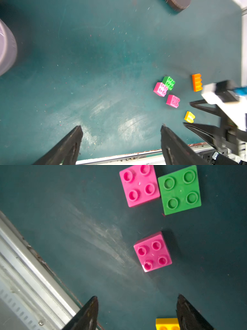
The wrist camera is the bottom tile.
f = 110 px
### Tool frame: the green brick @ (179, 189)'s up/down offset from the tool axis?
[A] down by 8.4cm
[B] up by 8.4cm
B

### image from the wrist: is it up or down to get on the pink brick @ (139, 182)
[A] up
[B] down
A

### How far is the pink brick @ (139, 182) displaced sideways from the gripper fingers (cm)?
Right by 0.5cm.

### sideways offset the green brick @ (179, 189) vs gripper
[A] right by 4.1cm
[B] left by 4.1cm
A

### how far do I still have to push forward to be even with the pink brick @ (139, 182)
[A] 1.5cm
[B] 5.3cm
[C] 0.8cm
[D] 2.8cm
B

### how far to the yellow brick @ (167, 328) from gripper tips in each direction
[A] right by 4.6cm / down by 7.4cm / forward by 1.9cm
[B] right by 4.6cm / up by 7.4cm / forward by 1.9cm
[C] left by 4.6cm / down by 7.4cm / forward by 1.9cm
[D] left by 4.6cm / up by 7.4cm / forward by 1.9cm
A

